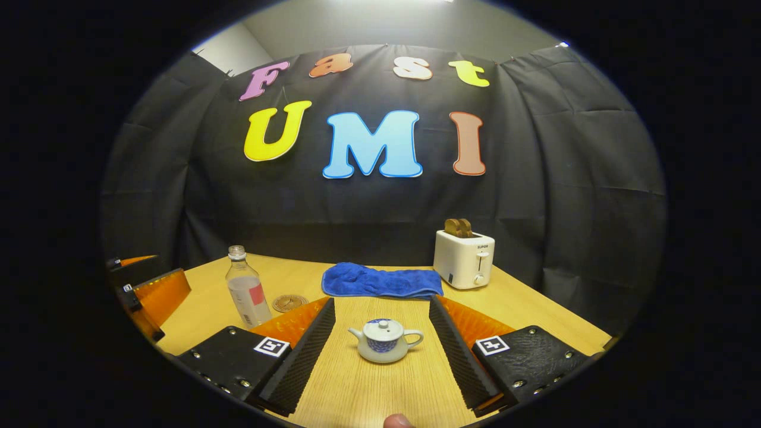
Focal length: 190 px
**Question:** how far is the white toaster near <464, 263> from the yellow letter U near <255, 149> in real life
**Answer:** ~91.4 centimeters

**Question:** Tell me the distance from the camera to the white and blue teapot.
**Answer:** ~20.6 centimeters

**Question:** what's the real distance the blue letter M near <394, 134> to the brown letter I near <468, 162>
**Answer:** ~31.9 centimeters

